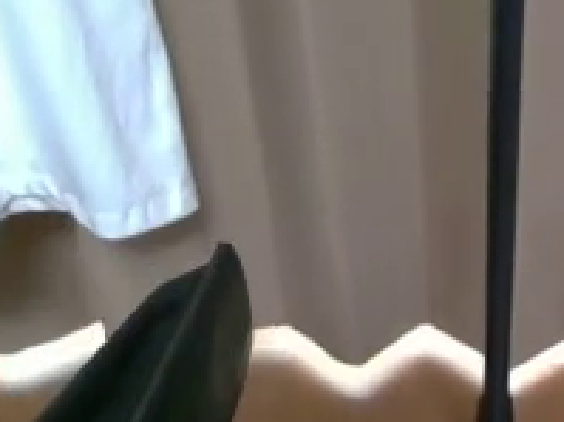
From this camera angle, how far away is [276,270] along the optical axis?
108.0 cm

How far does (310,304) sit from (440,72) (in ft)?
1.088

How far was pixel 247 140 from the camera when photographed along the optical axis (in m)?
0.990

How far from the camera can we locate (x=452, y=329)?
3.590ft

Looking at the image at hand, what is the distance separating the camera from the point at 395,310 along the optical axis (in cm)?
109.5

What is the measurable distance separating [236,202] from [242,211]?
1.2 cm

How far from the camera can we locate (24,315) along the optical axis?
1.169m

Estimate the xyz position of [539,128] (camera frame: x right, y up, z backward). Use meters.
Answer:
(0.259, 0.086, -0.901)

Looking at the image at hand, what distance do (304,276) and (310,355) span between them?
122 mm

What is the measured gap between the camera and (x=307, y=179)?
989mm

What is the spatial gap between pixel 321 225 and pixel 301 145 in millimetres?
96

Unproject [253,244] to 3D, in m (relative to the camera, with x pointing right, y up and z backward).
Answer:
(-0.025, -0.039, -1.059)

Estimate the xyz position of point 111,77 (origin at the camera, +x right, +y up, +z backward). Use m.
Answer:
(-0.127, 0.104, -0.802)

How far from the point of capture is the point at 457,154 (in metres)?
0.948

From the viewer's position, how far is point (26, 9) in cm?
74.2

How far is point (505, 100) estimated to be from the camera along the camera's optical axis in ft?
1.984
